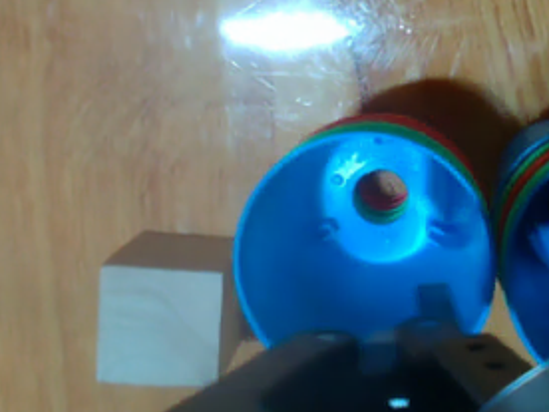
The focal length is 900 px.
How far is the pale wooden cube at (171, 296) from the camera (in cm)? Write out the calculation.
Real size ≈ 6.2 cm
Edges: (171, 235), (171, 385)
Apparent size = 385 - 235 = 150 px
Depth = focal length * real size / apparent size = 900 * 6.2 / 150 = 37.2 cm
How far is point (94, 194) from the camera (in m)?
0.404
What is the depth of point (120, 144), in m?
0.401
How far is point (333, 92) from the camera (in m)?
0.394
